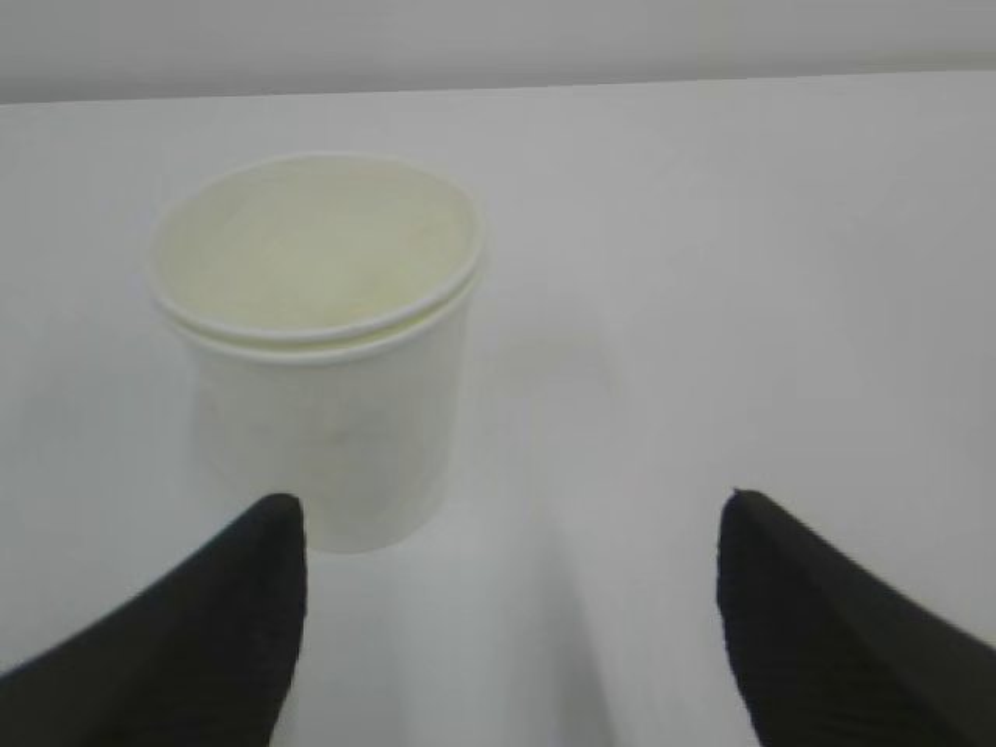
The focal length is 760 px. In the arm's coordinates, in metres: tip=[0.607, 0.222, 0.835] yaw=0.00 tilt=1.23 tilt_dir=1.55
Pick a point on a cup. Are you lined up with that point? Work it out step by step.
Cup: pixel (333, 413)
Going straight down, the gripper lands at: (489, 742)
Error right in the picture: about -0.038 m
Error up in the picture: about 0.050 m
Picture right, in the arm's axes = (cos(yaw), sin(yaw)) = (cos(0.00), sin(0.00)) = (1.000, 0.000)
Picture up, in the arm's axes = (-sin(yaw), cos(yaw)) = (0.000, 1.000)
Move = error right * picture right + error up * picture up = -0.038 * (1.000, 0.000) + 0.050 * (0.000, 1.000) = (-0.038, 0.050) m
Target = tip + move = (0.607, 0.222) + (-0.038, 0.050) = (0.569, 0.272) m
Length of the move = sqrt((-0.038)^2 + 0.050^2) = 0.063 m
Lined up (within 0.02 m)? 0.063 >= 0.02, so no
